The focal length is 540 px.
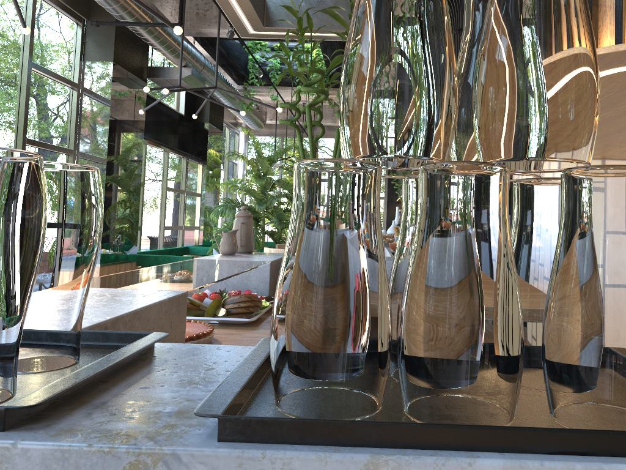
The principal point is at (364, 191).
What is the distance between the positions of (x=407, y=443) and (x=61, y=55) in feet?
23.6

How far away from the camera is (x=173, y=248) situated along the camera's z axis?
9681mm

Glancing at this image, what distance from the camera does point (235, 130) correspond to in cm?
1430

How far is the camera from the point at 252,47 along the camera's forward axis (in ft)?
32.7

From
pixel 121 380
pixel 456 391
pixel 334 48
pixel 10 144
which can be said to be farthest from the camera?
pixel 334 48

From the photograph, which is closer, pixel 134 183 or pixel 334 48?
pixel 134 183

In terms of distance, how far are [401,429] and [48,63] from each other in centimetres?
696

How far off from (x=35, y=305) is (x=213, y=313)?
115 cm

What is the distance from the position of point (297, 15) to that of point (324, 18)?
0.45m

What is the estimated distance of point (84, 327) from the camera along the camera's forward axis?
0.76 metres

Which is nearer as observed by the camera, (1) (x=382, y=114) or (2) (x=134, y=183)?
(1) (x=382, y=114)

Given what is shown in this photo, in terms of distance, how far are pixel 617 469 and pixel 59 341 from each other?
51 cm

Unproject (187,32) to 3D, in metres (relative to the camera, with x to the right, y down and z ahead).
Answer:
(-2.49, -2.23, 7.62)

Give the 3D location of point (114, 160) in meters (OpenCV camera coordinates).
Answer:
(-3.16, -0.40, 6.85)

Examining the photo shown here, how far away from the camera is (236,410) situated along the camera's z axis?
43cm

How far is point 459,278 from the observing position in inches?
16.5

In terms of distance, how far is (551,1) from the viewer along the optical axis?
1.41ft

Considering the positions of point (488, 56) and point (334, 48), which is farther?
point (334, 48)

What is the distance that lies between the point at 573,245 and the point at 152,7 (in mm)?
6656

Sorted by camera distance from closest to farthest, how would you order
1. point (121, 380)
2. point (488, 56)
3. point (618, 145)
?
point (488, 56) < point (121, 380) < point (618, 145)

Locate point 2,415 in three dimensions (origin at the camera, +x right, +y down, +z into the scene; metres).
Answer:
(-0.26, 0.16, 0.39)

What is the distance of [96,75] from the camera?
6.71 m

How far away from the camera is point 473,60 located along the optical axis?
56cm
